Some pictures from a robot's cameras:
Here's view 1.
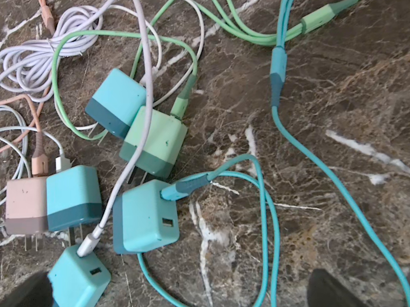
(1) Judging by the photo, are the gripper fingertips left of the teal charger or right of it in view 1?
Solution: Right
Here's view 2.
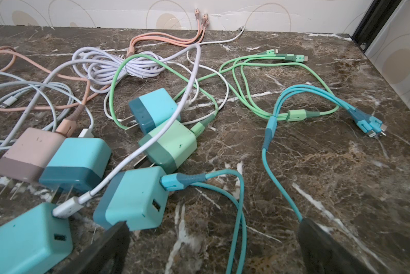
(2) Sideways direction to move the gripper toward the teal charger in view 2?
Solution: Left
